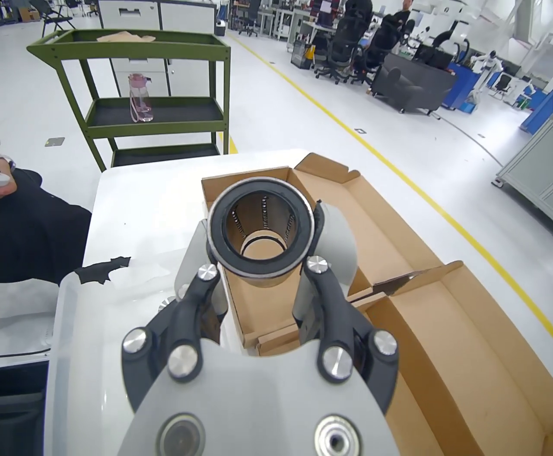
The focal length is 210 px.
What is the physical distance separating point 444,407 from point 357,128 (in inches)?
97.43

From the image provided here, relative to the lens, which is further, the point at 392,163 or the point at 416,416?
the point at 392,163

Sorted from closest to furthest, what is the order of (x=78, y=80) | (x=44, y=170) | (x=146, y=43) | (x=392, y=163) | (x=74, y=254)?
1. (x=74, y=254)
2. (x=146, y=43)
3. (x=44, y=170)
4. (x=392, y=163)
5. (x=78, y=80)

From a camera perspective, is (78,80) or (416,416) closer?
(416,416)

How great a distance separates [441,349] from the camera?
0.893 feet

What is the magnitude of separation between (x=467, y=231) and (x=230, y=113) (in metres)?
2.269

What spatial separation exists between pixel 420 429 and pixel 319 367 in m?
0.374

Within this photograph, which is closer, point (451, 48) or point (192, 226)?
point (192, 226)

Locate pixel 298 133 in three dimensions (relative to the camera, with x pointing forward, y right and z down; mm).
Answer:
(1974, 284, -835)

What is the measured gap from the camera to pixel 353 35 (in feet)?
10.066

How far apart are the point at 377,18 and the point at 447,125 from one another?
7.375 feet

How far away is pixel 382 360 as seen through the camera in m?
0.062

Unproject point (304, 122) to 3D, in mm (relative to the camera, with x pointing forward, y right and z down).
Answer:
(2150, 375, -1027)

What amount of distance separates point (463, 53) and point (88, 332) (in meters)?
4.768

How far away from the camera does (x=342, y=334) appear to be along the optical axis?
6.4cm

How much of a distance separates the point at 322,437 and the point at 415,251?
51.2 cm

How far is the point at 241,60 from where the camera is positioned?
3.468 metres

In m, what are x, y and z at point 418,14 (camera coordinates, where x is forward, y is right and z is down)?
(2.822, 2.353, -3.206)

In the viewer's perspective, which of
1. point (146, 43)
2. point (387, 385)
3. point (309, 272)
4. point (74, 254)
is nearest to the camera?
point (387, 385)

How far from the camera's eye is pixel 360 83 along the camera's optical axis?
3.568 metres

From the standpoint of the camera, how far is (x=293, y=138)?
1899mm

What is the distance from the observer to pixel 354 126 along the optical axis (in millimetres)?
2264

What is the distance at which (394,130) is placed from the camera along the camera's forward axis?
2332 millimetres
